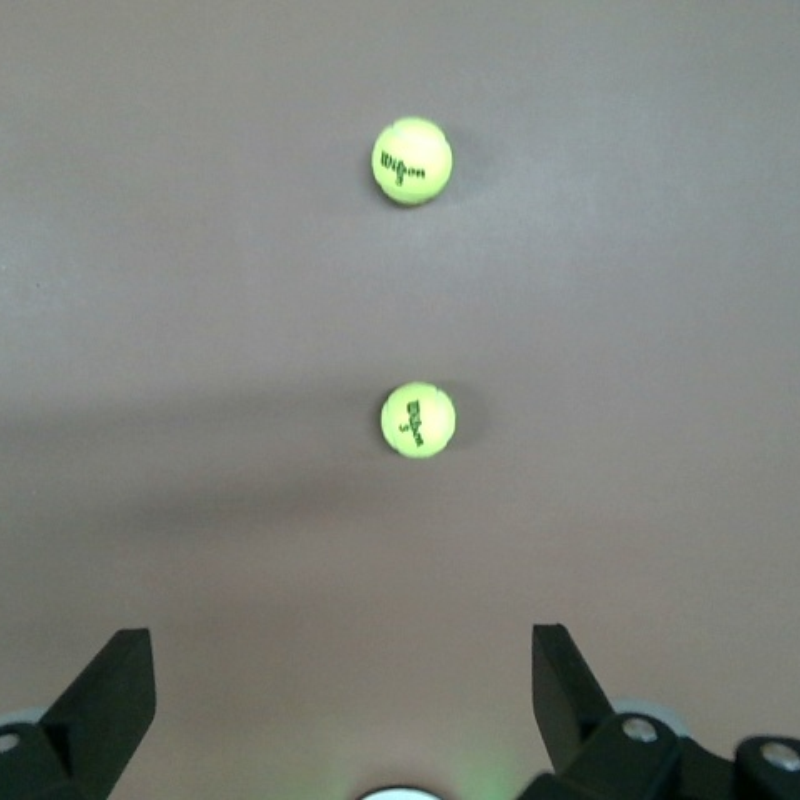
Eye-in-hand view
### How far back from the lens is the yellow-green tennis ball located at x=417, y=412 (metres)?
Roughly 0.578 metres from the viewpoint.

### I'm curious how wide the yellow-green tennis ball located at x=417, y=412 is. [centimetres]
Somewhere near 6.7 centimetres.

